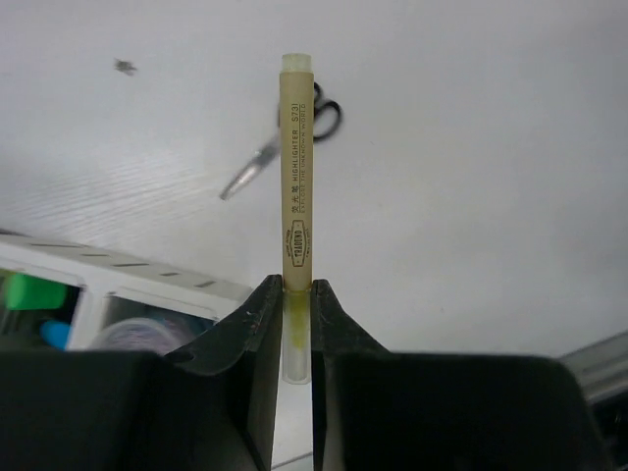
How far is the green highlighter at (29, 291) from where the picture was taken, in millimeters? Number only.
258
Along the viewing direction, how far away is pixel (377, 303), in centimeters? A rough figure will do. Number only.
41
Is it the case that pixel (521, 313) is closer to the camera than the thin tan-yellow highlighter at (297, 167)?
Nope
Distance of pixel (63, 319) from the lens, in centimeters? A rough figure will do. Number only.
29
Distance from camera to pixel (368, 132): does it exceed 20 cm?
Yep
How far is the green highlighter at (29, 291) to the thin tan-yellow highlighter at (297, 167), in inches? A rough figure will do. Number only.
9
